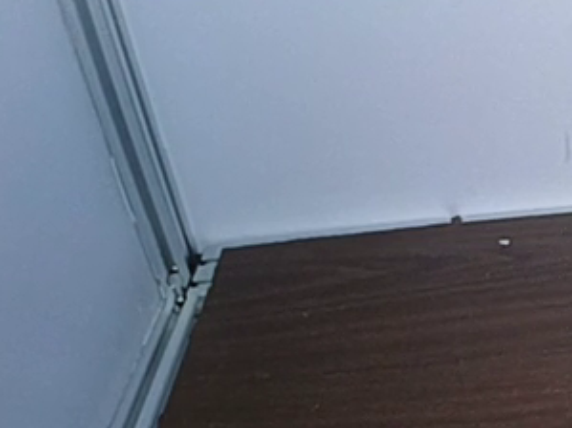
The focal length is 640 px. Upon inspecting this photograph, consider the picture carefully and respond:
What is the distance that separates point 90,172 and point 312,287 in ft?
0.545

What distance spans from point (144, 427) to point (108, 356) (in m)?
0.079

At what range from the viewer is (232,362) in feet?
1.193

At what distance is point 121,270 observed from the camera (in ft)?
1.434

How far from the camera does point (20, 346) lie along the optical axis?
1.003 ft

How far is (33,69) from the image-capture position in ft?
1.187

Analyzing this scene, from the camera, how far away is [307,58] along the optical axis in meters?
0.449

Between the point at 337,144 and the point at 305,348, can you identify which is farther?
the point at 337,144

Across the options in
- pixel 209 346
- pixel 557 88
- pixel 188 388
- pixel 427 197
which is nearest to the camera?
pixel 188 388

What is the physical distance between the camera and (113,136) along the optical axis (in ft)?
1.500

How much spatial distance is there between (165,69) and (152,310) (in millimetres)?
180

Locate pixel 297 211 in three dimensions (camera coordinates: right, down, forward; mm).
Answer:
(9, -2, 502)

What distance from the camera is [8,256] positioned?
31.2 cm

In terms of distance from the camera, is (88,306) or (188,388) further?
(88,306)

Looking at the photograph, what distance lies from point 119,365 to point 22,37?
8.62 inches

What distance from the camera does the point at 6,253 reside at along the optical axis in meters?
0.311

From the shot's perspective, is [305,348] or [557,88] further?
[557,88]

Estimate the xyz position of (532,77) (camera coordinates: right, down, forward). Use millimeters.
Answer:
(175, -101, 431)

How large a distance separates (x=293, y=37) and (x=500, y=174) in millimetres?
182

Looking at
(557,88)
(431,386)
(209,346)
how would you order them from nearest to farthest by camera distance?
1. (431,386)
2. (209,346)
3. (557,88)

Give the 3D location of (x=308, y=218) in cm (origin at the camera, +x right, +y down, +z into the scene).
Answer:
(1.8, 0.4, 50.4)

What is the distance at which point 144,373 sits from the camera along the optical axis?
397mm

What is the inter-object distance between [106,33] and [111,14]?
0.016 m
